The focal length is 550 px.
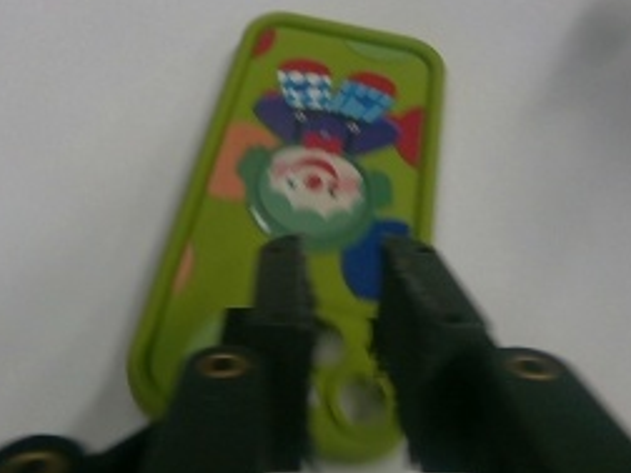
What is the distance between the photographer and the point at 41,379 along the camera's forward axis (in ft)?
0.468

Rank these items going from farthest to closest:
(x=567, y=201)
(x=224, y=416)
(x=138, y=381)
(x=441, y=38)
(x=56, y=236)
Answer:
(x=441, y=38)
(x=567, y=201)
(x=56, y=236)
(x=138, y=381)
(x=224, y=416)

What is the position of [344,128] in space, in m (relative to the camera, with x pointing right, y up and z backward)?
(0.009, 0.036, -0.181)

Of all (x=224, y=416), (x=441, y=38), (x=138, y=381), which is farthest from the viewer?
(x=441, y=38)

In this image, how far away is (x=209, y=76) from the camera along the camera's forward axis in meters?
0.201

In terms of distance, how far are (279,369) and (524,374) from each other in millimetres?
33

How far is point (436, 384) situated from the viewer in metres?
0.077

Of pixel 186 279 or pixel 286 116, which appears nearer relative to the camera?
pixel 186 279

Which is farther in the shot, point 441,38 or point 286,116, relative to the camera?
point 441,38

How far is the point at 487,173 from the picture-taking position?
192mm

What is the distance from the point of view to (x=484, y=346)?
7.6cm

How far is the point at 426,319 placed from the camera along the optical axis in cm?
7.9

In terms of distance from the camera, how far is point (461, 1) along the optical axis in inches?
9.30

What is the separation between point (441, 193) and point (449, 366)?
0.117 meters

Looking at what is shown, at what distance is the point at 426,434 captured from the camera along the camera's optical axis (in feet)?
0.259

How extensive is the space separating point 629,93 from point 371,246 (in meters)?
0.136

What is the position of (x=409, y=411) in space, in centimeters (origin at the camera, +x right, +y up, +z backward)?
(1.4, -2.7, -8.3)

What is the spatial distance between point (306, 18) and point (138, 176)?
0.086 meters

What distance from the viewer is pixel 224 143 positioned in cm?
17.3

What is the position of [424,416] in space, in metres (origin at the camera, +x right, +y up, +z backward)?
(0.016, -0.026, -0.078)

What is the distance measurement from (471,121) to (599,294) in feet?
0.245

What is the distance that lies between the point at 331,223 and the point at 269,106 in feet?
0.161
